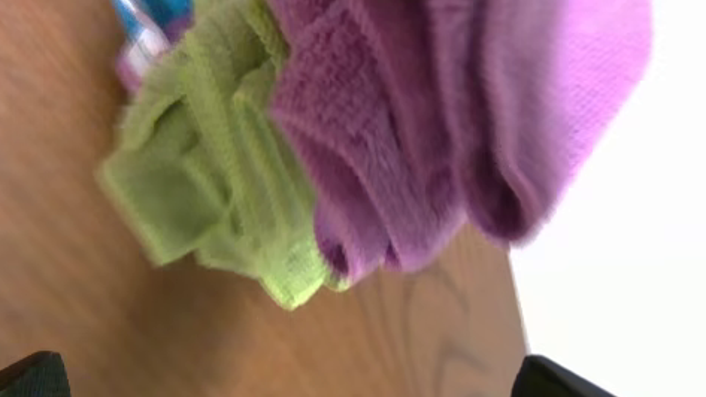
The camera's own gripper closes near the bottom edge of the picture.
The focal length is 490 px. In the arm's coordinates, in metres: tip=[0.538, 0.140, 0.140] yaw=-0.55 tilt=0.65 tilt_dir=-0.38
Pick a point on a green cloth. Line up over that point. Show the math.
Green cloth: pixel (203, 181)
Spot straight below the gripper: (75, 187)
Offset right in the image: about 0.028 m
Offset up in the image: about 0.014 m
Image right, in the arm's axes = (cos(yaw), sin(yaw)) = (cos(-0.55), sin(-0.55)) = (0.853, -0.523)
Image up, in the arm's axes = (-sin(yaw), cos(yaw)) = (0.523, 0.853)
Move = offset right * image right + offset up * image up = 0.028 * (0.853, -0.523) + 0.014 * (0.523, 0.853) = (0.031, -0.003) m
Goal = tip + move = (0.538, 0.140) + (0.031, -0.003) = (0.569, 0.137) m
Length of the move = sqrt(0.031^2 + (-0.003)^2) = 0.031 m
Already lined up (within 0.02 m)? 0.031 >= 0.02, so no
